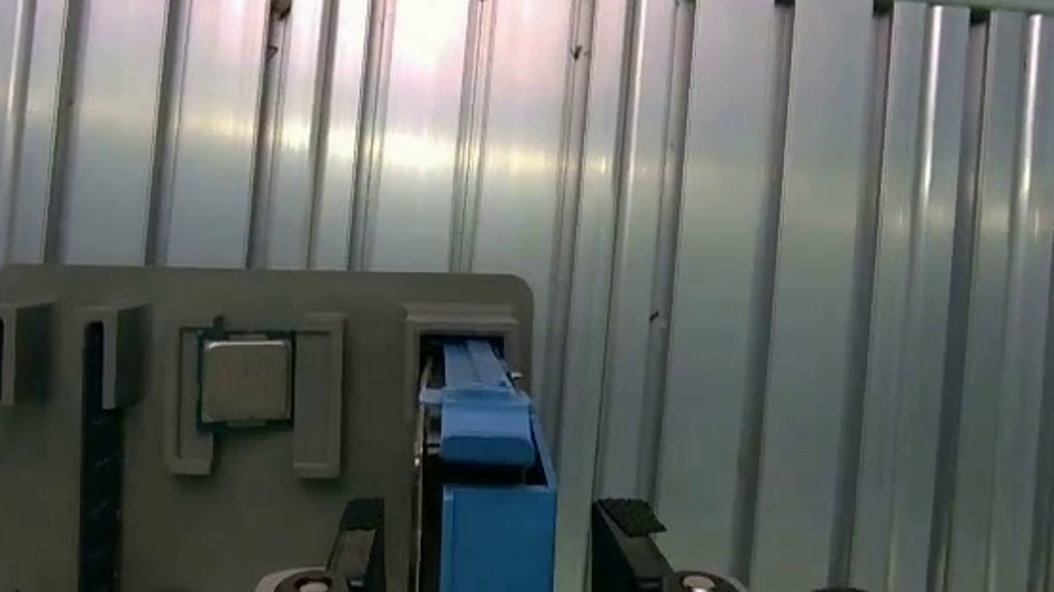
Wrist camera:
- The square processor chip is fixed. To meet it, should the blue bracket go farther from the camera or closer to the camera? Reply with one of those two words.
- Farther
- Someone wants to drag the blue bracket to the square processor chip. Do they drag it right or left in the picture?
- Left
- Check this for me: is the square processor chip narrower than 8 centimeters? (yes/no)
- Yes
